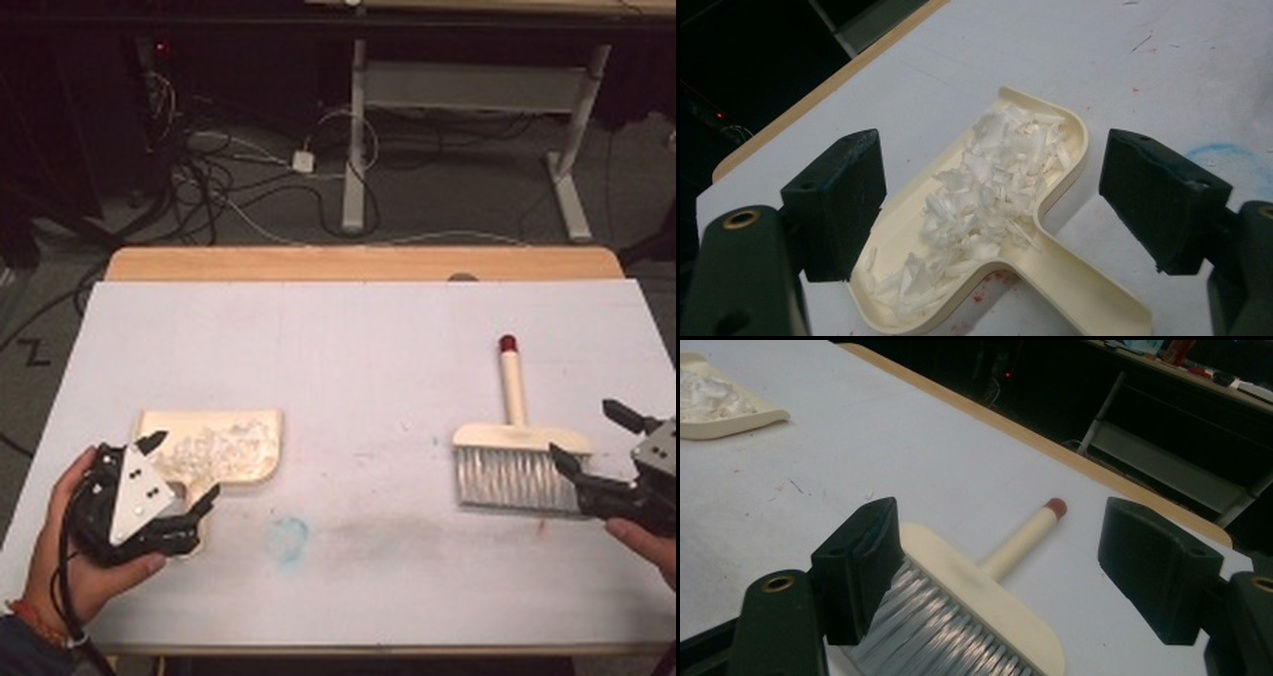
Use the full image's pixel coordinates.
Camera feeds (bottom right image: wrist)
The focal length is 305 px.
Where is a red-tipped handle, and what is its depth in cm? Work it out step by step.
Position in the image: (1022, 534)
Opposite edges: (1017, 531), (1034, 546)
Size in pixels = sqrt((1034 - 1017)**2 + (546 - 531)**2) = 23 px
Physical size ~ 2.0 cm
Depth = focal length * physical size / size in pixels = 305 * 2.0 / 23 = 26.5 cm
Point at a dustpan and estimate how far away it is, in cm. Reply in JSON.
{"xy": [723, 403], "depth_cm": 30.6}
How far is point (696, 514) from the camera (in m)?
0.225
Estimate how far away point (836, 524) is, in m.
0.250
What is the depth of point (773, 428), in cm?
32.7
